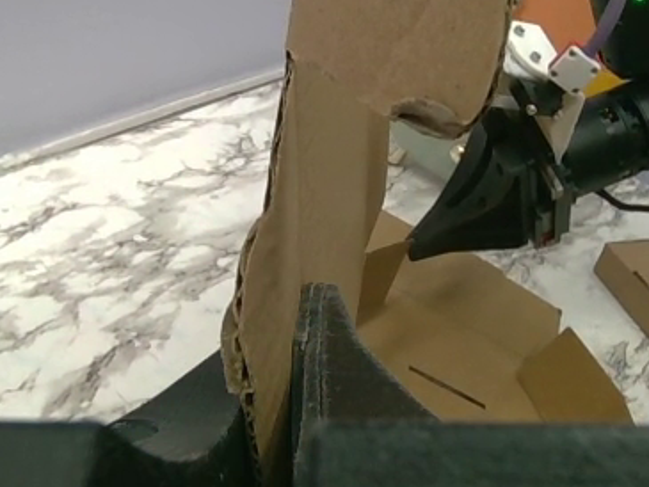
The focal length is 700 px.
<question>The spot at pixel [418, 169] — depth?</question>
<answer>74.3 centimeters</answer>
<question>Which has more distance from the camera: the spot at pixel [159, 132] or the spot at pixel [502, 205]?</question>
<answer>the spot at pixel [159, 132]</answer>
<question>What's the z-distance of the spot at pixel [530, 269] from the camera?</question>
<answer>63.5 centimeters</answer>
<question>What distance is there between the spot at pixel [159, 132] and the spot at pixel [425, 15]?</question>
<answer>66.0 centimeters</answer>
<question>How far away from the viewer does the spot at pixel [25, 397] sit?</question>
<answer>44.0 centimeters</answer>
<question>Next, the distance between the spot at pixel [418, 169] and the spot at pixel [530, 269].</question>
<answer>17.3 centimeters</answer>
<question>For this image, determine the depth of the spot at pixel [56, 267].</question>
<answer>53.7 centimeters</answer>
